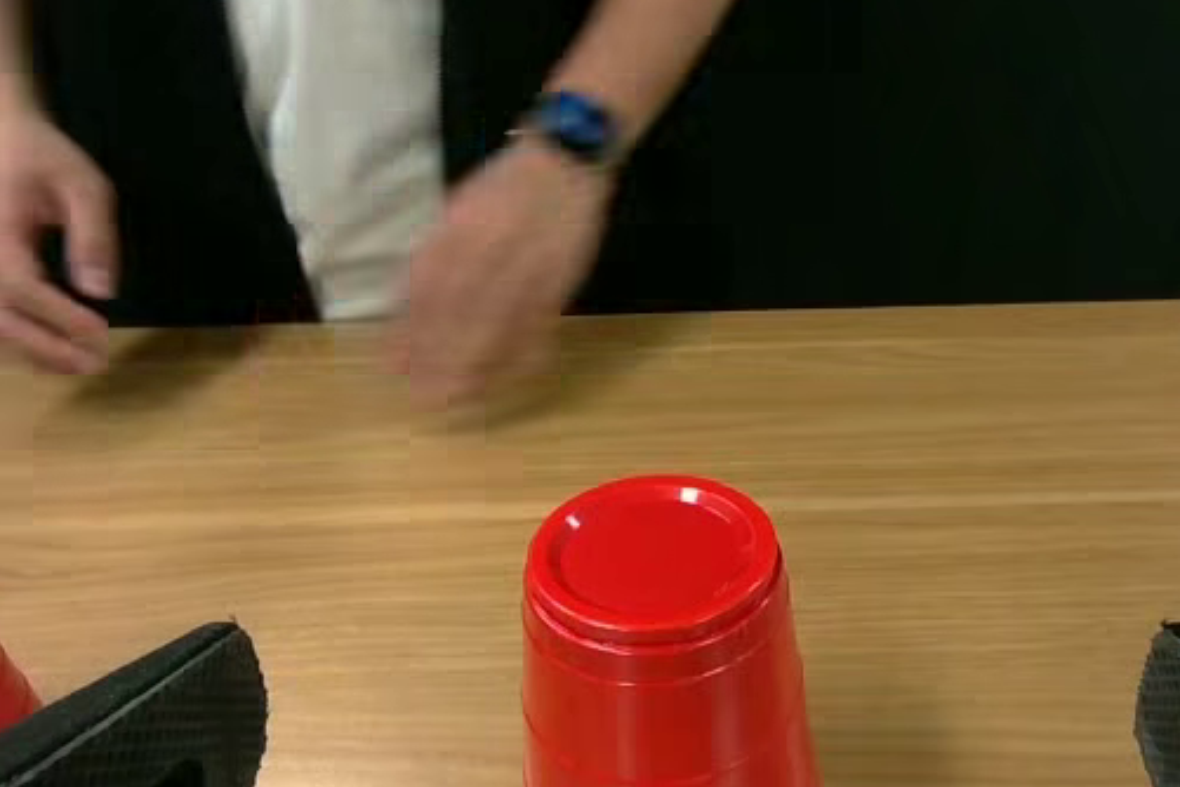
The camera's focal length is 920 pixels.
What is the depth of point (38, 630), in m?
0.373
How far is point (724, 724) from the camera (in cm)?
21.3
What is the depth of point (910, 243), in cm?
83.1
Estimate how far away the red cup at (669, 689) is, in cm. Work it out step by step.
True size ≈ 6.9 cm
Endpoints: (524, 689), (801, 689)
Size in pixels = 801 - 524 = 277 px
Distance from the camera = focal length * true size / size in pixels = 920 * 6.9 / 277 = 22.9 cm
